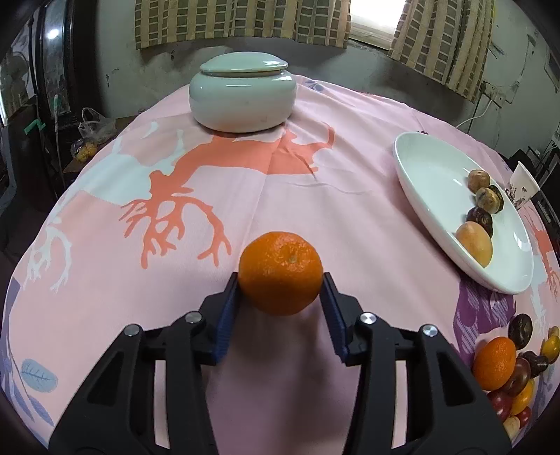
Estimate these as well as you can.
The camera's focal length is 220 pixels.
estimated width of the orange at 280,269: 4.1cm.
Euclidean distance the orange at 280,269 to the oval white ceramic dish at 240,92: 18.8cm.
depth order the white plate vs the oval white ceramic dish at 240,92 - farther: The white plate.
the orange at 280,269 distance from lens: 9.6cm.
